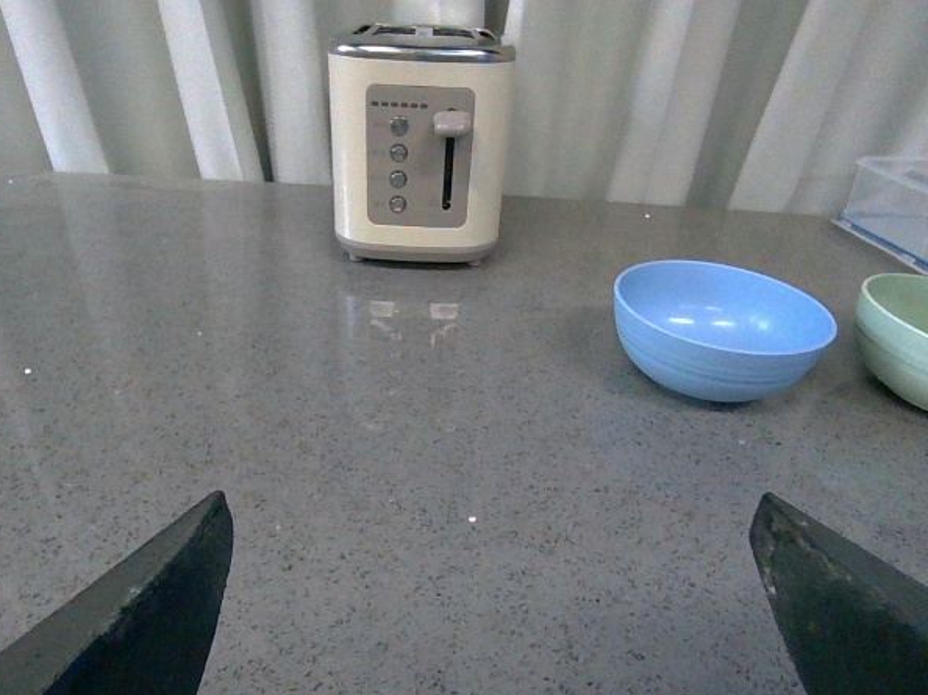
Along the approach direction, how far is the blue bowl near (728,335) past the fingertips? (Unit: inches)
13.4 in.

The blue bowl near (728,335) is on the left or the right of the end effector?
Right.

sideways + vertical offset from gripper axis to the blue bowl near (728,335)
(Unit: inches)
8.5 in to the right, 5.1 in down.

